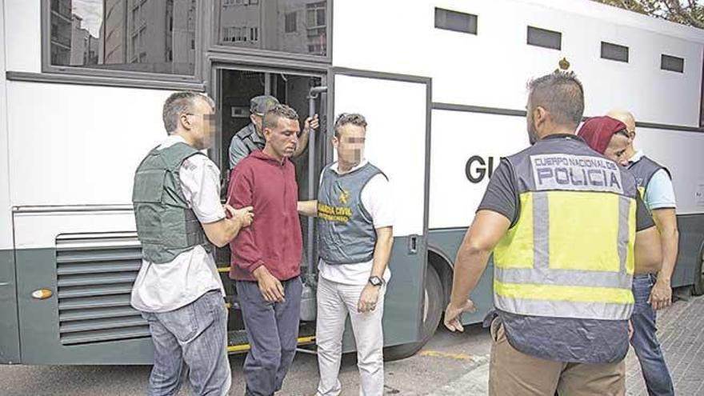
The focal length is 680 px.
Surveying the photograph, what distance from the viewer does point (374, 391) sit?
4.27m

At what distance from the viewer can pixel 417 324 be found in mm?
5273

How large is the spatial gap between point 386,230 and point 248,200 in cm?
85

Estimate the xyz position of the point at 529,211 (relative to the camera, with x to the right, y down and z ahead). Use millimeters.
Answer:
(651, 50, 2508)

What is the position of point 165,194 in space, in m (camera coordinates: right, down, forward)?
(-0.89, -0.02, 3.24)

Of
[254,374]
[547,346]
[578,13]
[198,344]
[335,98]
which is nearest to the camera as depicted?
[547,346]

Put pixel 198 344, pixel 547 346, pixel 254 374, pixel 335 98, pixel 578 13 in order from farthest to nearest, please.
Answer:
pixel 578 13 > pixel 335 98 > pixel 254 374 > pixel 198 344 > pixel 547 346

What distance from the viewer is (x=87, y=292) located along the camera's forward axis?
4.11 m

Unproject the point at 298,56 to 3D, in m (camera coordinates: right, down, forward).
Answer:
(-0.36, -0.96, 4.64)

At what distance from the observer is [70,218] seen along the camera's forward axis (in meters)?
4.02

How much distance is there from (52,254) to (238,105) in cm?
236

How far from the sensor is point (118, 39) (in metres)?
4.14

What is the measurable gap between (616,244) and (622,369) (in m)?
0.51

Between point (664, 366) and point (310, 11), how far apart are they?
3216 mm

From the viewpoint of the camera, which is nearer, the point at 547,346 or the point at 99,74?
the point at 547,346

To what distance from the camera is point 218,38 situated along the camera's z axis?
4.39 meters

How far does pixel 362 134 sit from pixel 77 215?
1.76 metres

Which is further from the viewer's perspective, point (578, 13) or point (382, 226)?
point (578, 13)

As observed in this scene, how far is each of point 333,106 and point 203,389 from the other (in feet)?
7.09

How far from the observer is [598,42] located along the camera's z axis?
21.4ft

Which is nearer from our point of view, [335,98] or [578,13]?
[335,98]

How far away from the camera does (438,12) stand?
5285 millimetres

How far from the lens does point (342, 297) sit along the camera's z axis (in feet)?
13.9
